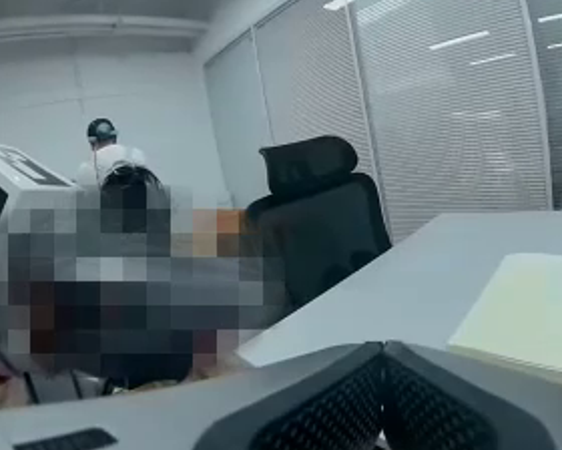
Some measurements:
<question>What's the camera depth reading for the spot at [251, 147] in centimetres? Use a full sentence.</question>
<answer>In this image, the depth of the spot at [251, 147] is roughly 307.0 cm.</answer>
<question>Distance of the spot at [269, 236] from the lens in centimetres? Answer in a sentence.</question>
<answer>The camera's distance to the spot at [269, 236] comes out to 85.7 cm.</answer>
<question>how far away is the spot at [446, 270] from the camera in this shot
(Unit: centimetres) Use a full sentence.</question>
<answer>The camera sees the spot at [446, 270] at a depth of 66.6 cm.</answer>
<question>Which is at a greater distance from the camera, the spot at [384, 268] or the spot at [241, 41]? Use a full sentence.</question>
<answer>For the spot at [384, 268] versus the spot at [241, 41], the deeper object is the spot at [241, 41].</answer>
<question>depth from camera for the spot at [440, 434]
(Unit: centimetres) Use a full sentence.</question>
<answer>The spot at [440, 434] has a depth from the camera of 7.0 cm.</answer>
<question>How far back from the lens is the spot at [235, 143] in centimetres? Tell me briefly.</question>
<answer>The scene depth at the spot at [235, 143] is 328.6 cm.</answer>
